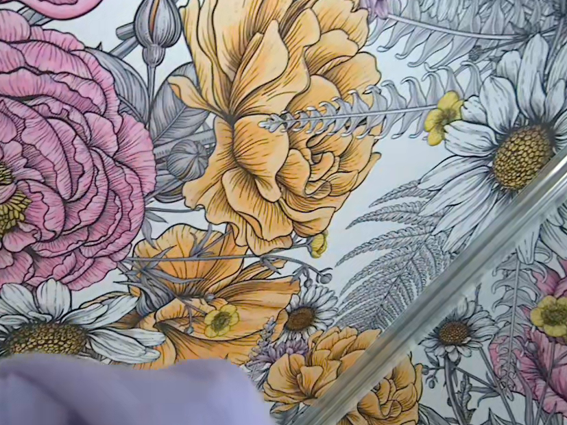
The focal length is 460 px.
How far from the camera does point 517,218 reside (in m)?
0.817

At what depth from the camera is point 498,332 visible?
79.4 cm

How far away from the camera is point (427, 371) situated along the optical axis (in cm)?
84.7

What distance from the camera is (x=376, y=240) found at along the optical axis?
29.49 inches

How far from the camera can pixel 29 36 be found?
406 millimetres

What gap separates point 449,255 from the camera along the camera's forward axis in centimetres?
84.1

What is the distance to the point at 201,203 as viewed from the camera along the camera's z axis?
57.9 cm

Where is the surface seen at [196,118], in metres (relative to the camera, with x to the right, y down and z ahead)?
(-0.103, -0.099, 0.520)

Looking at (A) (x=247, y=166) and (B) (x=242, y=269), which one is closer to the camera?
(A) (x=247, y=166)

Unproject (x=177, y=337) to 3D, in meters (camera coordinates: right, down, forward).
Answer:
(-0.166, 0.180, 0.687)

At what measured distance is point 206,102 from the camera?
0.515 meters

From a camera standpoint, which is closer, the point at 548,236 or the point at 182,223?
the point at 182,223

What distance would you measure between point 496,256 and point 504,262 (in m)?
0.015

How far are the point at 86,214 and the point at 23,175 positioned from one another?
0.267 feet

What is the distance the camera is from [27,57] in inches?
16.28

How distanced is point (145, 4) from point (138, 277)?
319mm

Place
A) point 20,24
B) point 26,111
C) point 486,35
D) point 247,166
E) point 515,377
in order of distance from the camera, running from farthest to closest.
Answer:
1. point 515,377
2. point 486,35
3. point 247,166
4. point 26,111
5. point 20,24

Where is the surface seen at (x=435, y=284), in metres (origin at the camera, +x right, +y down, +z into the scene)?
(0.257, 0.120, 0.860)

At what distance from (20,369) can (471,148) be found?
726 mm

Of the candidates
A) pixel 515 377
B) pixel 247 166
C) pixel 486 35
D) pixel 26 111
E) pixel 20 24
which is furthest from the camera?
pixel 515 377

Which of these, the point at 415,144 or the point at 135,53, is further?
the point at 415,144

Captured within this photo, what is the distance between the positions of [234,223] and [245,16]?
0.803 ft

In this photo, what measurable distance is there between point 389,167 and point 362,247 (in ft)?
0.425
